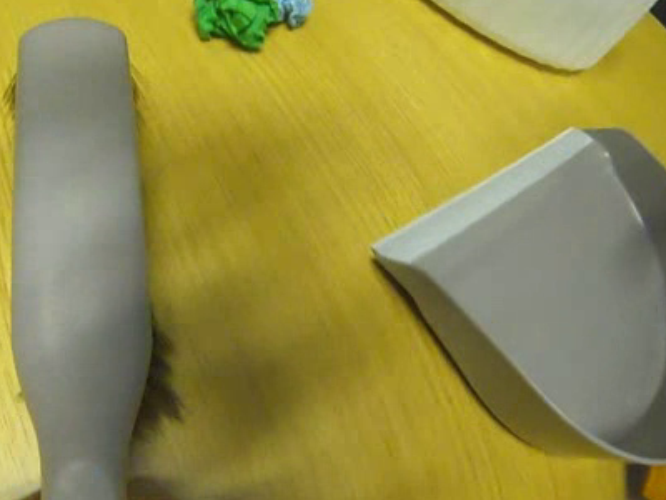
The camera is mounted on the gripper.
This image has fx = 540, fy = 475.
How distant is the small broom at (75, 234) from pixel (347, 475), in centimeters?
12.2 cm
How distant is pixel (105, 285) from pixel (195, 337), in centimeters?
5.9 cm
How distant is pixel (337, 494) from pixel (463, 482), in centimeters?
5.3 cm
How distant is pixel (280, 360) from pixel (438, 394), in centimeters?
6.3 cm
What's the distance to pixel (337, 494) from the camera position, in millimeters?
159 mm
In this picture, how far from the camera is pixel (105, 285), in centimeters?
10.8 cm
